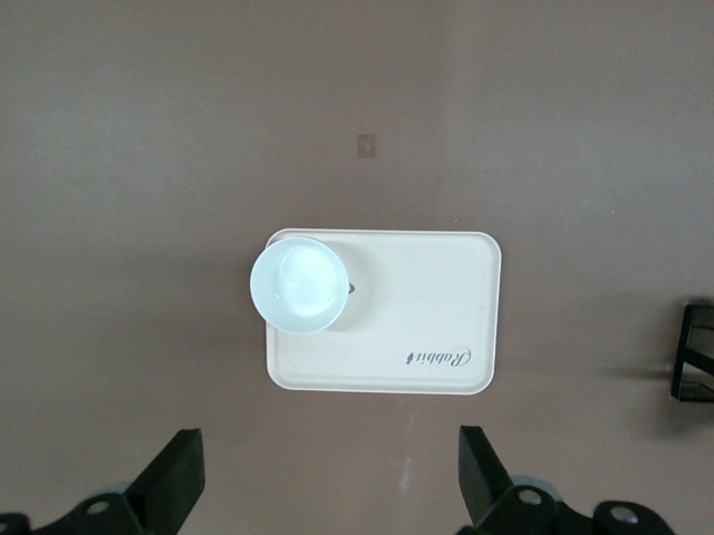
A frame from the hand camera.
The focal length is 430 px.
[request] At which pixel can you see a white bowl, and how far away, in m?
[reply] [297, 287], 0.56 metres
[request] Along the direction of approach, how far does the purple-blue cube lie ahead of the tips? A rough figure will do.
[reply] I don't see a purple-blue cube.
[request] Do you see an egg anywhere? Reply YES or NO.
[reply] NO
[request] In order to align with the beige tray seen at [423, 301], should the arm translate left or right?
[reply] I'm going with right.
